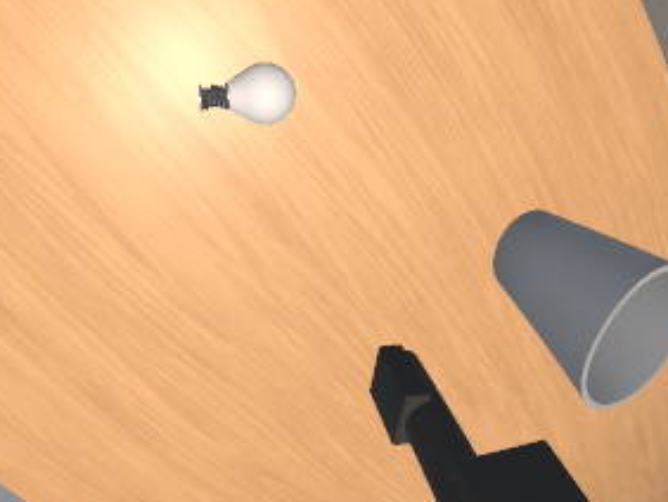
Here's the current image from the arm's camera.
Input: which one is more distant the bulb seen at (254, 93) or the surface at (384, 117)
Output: surface at (384, 117)
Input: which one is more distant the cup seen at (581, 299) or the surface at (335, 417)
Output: surface at (335, 417)
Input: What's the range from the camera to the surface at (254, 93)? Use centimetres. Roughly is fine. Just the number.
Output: 19
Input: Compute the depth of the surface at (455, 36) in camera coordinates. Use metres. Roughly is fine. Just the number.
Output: 0.22
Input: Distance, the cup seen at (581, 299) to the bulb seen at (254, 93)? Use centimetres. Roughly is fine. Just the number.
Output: 16
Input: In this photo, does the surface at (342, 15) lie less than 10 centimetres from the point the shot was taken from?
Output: no
